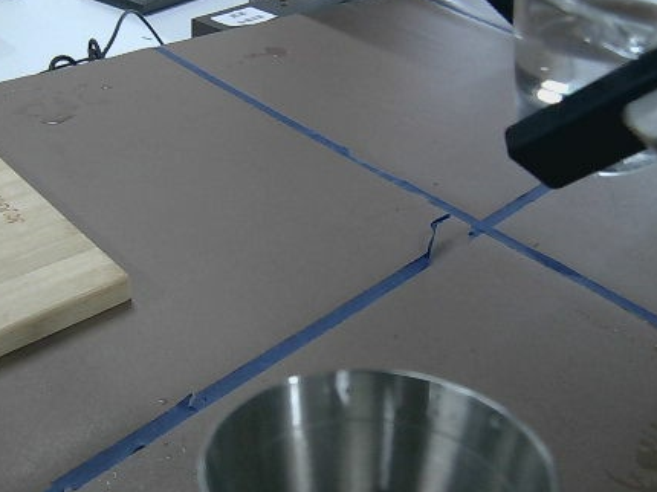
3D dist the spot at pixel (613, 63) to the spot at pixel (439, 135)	49 centimeters
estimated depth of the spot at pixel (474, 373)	39 centimeters
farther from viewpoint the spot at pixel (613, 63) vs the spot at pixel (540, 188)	the spot at pixel (540, 188)
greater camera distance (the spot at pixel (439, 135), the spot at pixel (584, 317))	the spot at pixel (439, 135)
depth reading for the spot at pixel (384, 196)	54 centimeters
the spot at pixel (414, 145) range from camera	61 centimeters
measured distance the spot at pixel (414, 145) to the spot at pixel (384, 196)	9 centimeters
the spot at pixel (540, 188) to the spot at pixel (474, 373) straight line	23 centimeters
